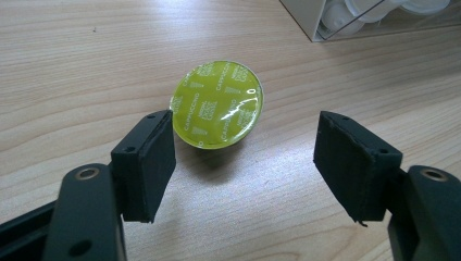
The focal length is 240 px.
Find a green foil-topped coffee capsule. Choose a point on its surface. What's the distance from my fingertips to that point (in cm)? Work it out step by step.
Where the fingertips would meet: pixel (241, 120), depth ~ 10.8 cm
Green foil-topped coffee capsule: pixel (216, 100), depth ~ 12.5 cm
Forward = object depth - fingertip depth = 12.5 - 10.8 = 1.7 cm
Right of the fingertips ~ -1.2 cm
Down from the fingertips ~ -1.1 cm
Total distance = sqrt(forward**2 + right**2 + down**2) = sqrt(1.7**2 + (-1.2)**2 + (-1.1)**2) = 2.4 cm
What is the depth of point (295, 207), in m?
0.14
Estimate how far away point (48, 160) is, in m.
0.13
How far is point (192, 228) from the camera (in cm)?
12.5
